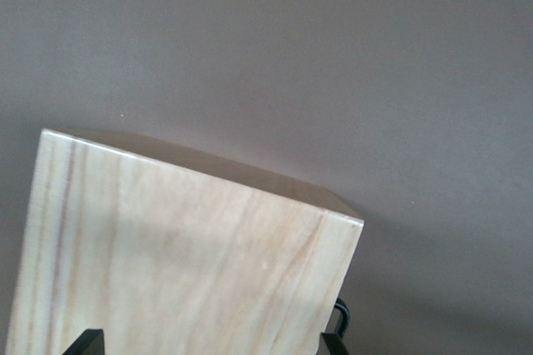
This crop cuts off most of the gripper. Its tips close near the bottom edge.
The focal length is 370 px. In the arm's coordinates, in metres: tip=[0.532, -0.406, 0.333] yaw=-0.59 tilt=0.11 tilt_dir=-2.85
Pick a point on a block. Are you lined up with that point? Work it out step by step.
Block: pixel (206, 260)
Going straight down, the gripper lands at: (232, 267)
Gap right in the picture ≈ -0.021 m
Gap up in the picture ≈ 0.006 m
Picture right, in the arm's axes = (cos(yaw), sin(yaw)) = (cos(-0.59), sin(-0.59)) = (0.831, -0.556)
Picture up, in the arm's axes = (-sin(yaw), cos(yaw)) = (0.556, 0.831)
Move = gap right * picture right + gap up * picture up = -0.021 * (0.831, -0.556) + 0.006 * (0.556, 0.831) = (-0.014, 0.017) m
Target = tip + move = (0.532, -0.406) + (-0.014, 0.017) = (0.518, -0.389) m
Distance to move = sqrt((-0.014)^2 + 0.017^2) = 0.022 m
Lined up (within 0.02 m)? 0.022 >= 0.02, so no
